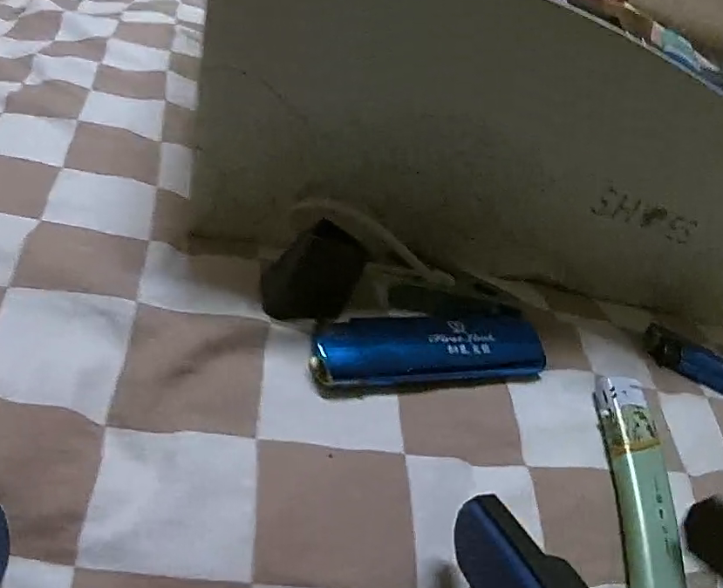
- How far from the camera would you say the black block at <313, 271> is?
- 15.5 centimeters
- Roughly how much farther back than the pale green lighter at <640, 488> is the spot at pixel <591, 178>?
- 4.3 centimeters
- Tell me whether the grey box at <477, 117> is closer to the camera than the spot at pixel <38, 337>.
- No
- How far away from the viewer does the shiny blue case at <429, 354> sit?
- 15.7 centimeters
